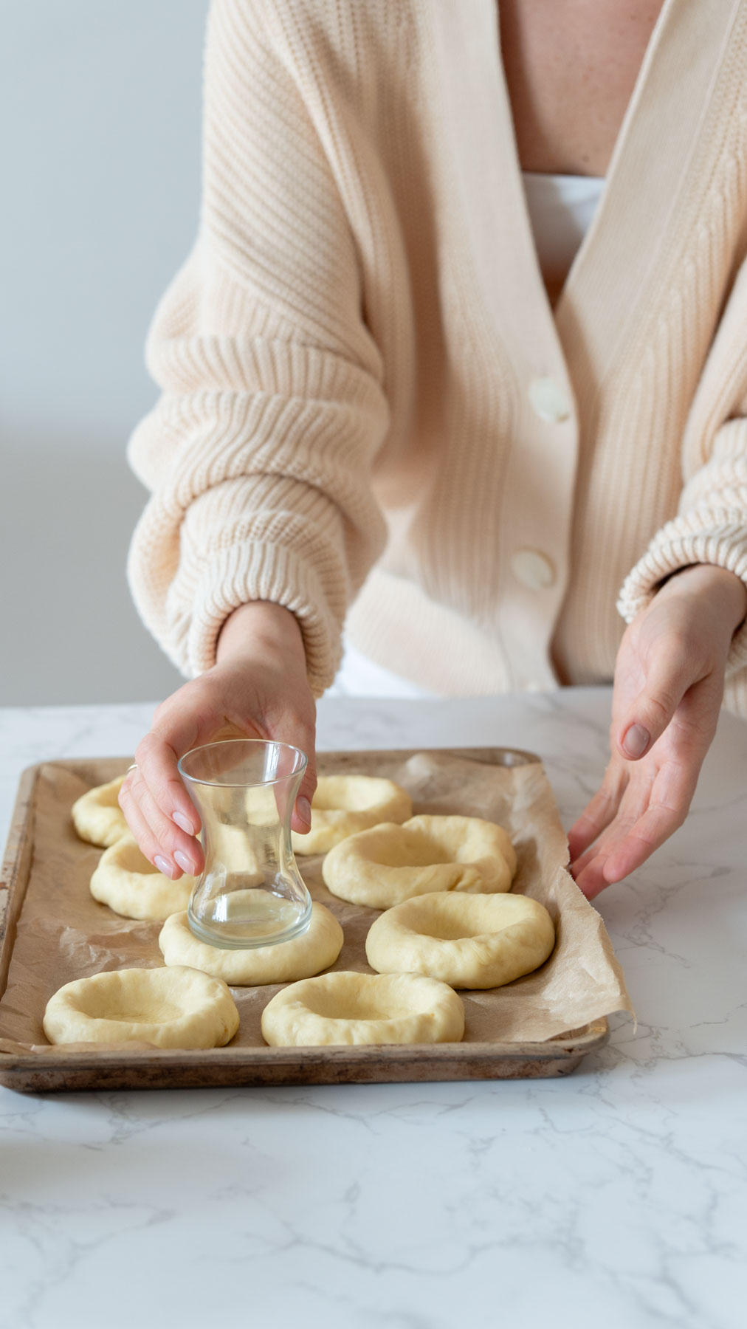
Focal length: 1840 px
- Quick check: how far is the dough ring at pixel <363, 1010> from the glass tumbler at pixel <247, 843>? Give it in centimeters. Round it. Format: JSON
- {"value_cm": 10}
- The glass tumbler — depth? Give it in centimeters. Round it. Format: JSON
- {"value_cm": 87}
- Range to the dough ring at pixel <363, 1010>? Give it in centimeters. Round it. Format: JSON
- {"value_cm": 84}
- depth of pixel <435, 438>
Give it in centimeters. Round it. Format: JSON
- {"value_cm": 124}
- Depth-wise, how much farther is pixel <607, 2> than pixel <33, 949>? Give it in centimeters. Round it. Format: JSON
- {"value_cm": 23}
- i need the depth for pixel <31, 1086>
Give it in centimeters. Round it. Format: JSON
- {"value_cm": 77}
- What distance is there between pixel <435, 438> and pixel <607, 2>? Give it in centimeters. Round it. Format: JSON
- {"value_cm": 30}
